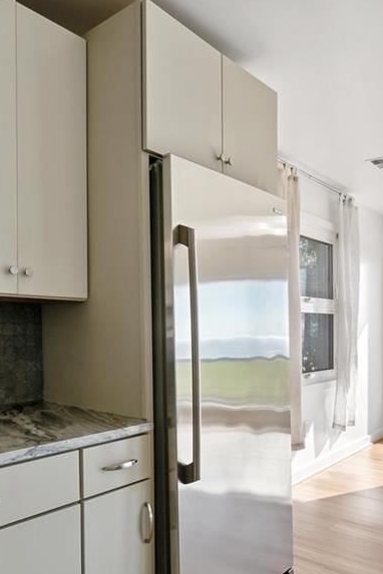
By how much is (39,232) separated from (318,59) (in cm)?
165

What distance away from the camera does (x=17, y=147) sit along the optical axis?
177cm

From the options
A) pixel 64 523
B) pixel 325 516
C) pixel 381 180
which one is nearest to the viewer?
pixel 64 523

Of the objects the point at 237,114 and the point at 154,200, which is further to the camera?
the point at 237,114

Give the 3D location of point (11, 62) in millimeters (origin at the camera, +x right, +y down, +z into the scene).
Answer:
(-623, -774, 1776)

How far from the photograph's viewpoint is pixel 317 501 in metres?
3.62

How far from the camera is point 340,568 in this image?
102 inches

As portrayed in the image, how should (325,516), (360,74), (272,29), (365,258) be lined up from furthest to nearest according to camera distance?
1. (365,258)
2. (325,516)
3. (360,74)
4. (272,29)

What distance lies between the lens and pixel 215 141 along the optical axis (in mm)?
2176

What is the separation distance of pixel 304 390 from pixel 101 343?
102 inches

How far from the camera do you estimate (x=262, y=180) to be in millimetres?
2481

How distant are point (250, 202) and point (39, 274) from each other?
3.07ft

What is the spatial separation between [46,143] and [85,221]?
0.32 m

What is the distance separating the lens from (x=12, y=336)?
2.13m

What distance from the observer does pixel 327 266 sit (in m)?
4.77

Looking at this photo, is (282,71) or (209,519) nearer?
(209,519)

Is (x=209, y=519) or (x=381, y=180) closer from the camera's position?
(x=209, y=519)

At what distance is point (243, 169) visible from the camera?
2.34 meters

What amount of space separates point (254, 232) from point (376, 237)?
4.10 metres

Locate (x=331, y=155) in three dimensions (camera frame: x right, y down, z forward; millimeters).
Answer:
(1064, -995, 3975)

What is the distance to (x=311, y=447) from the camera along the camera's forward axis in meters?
4.23

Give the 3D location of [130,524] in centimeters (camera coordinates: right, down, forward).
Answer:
(-21, 81, 167)

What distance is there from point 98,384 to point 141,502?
478 millimetres
